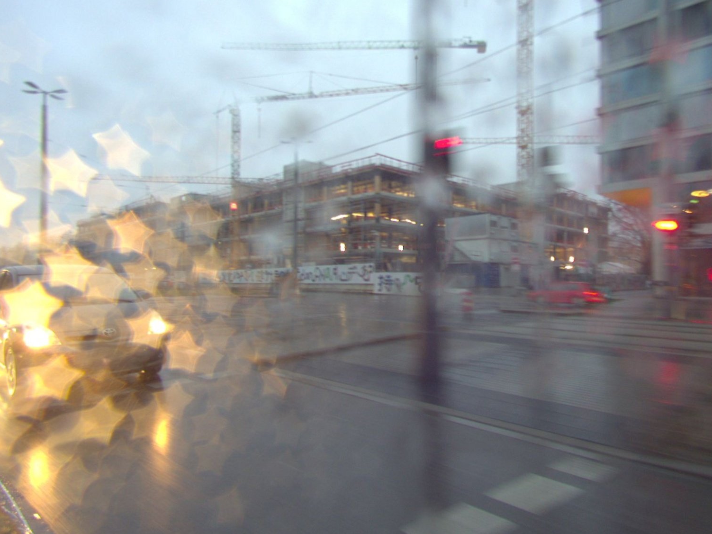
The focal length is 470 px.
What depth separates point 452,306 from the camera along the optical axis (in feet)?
46.2

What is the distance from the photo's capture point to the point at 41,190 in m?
29.2

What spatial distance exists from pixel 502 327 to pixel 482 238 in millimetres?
43941

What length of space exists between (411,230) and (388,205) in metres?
5.05

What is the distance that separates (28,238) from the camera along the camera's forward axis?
28.5 meters

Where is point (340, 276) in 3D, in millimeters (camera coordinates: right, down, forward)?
(-1609, 965, 52388)

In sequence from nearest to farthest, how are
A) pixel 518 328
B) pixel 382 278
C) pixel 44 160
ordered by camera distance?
pixel 518 328 < pixel 44 160 < pixel 382 278

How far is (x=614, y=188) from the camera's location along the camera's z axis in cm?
1484

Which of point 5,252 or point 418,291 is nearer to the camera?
point 418,291

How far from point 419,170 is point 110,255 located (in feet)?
149

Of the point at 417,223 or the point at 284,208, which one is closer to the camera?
the point at 417,223

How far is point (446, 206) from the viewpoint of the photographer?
7263 centimetres

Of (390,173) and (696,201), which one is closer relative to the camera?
(696,201)

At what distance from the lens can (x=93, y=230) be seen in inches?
1186

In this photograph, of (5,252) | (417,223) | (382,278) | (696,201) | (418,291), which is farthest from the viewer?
(417,223)

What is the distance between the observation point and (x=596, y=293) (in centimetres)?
2500

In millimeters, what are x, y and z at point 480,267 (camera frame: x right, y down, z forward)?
(14470, -9, 53783)

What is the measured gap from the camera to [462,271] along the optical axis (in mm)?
55526

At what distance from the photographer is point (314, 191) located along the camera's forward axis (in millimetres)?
75974

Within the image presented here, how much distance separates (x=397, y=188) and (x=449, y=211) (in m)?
8.99

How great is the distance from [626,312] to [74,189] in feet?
99.0

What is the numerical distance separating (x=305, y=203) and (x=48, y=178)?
46.3 metres

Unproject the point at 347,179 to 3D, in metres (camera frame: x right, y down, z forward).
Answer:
(-1.00, -11.99, 67.04)
